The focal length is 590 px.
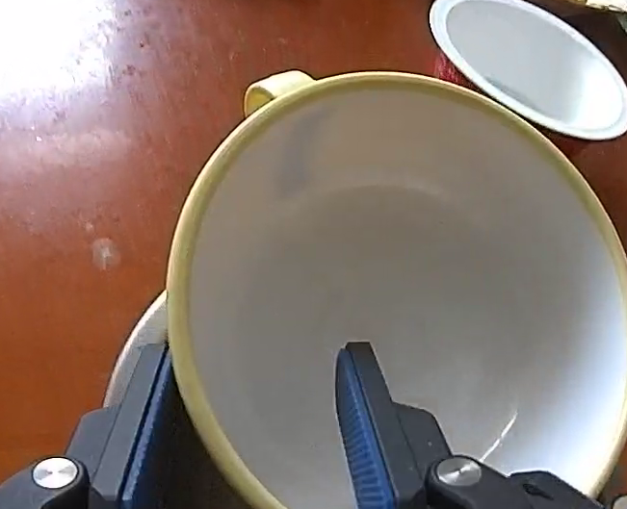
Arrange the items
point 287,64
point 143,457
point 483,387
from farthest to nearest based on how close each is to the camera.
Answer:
1. point 287,64
2. point 483,387
3. point 143,457

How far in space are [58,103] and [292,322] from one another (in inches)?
6.64

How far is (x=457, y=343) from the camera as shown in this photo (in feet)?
0.50

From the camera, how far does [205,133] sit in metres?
0.25

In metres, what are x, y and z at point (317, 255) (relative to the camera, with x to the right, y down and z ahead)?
(0.001, 0.000, 0.142)

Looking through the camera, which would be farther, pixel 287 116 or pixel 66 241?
pixel 66 241

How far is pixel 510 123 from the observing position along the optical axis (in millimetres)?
143

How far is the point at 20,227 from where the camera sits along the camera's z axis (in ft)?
0.65

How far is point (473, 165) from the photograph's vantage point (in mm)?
150

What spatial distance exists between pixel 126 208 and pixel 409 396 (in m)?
0.13

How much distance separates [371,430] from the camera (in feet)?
0.30

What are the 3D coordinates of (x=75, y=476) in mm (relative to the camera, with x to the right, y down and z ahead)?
(-33, 32, 75)

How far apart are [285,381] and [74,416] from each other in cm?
7.9

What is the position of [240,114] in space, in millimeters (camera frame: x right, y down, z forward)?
(-33, -63, 260)

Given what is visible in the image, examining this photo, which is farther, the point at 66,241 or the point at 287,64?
the point at 287,64

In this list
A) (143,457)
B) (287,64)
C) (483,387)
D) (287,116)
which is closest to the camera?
(143,457)

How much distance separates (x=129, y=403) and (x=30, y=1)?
0.28 metres

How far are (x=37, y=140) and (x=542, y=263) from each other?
197 mm

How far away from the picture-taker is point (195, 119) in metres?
0.25

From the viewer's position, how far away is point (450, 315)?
15.5 centimetres

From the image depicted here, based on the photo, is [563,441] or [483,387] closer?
[563,441]

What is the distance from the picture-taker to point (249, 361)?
126 millimetres

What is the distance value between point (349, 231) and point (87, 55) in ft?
0.61
